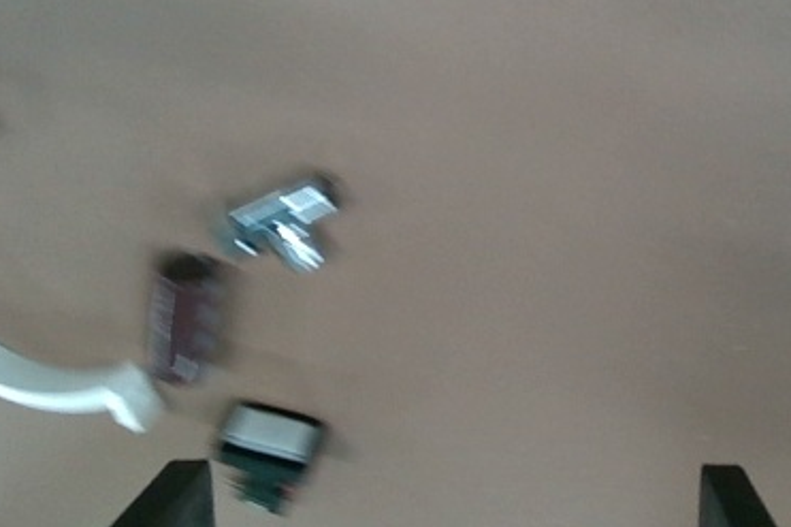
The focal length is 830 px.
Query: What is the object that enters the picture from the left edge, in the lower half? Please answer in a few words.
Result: A curved white object, possibly a handle
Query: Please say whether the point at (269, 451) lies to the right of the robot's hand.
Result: nope
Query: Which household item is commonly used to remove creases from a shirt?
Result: A clothes iron
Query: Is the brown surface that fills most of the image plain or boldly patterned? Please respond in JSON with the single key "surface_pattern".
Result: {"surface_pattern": "plain"}
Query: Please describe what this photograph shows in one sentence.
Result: The photograph is a blurred view of a brown surface with a shiny metallic object, a dark reddish object, a dark green and silver object and a curved white piece on the left, with dark gripper fingertips at the bottom edge.
